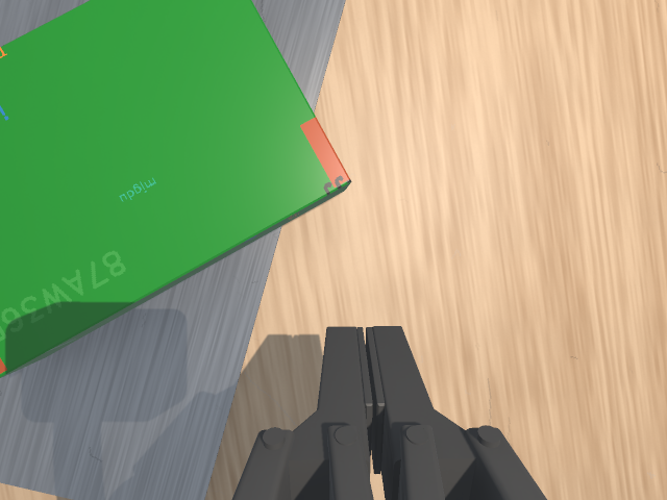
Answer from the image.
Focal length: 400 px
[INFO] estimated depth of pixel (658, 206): 0.213 m.
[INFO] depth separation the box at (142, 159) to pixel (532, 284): 0.049 m.
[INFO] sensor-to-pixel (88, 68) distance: 0.159 m.
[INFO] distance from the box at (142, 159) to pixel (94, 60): 0.043 m.
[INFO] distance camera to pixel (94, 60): 0.160 m.
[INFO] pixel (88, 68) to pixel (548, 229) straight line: 0.223 m.
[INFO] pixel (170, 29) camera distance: 0.161 m.
